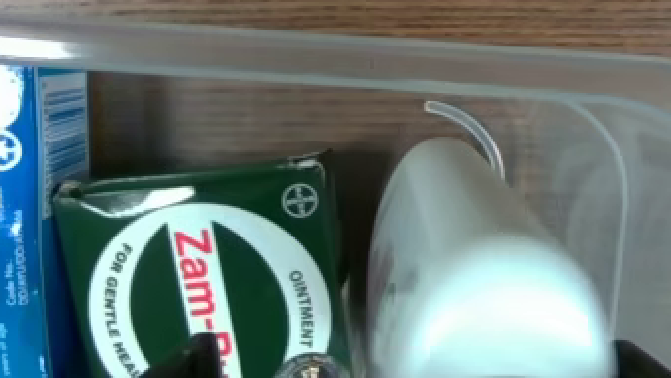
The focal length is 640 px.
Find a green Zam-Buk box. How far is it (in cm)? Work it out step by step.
Location: (198, 250)
Endpoints: (78, 316), (339, 286)
Size in the image = √((339 − 78)² + (316 − 286)²) = 263 px
Real size ≈ 6.1 cm
Depth = focal length × real size / size in the image = 640 × 6.1 / 263 = 14.8 cm
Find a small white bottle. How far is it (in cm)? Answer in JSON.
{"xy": [489, 329], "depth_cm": 7.6}
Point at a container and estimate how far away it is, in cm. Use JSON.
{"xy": [642, 165], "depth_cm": 18.2}
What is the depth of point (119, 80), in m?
0.172
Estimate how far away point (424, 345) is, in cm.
7.6
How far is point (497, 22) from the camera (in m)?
0.175
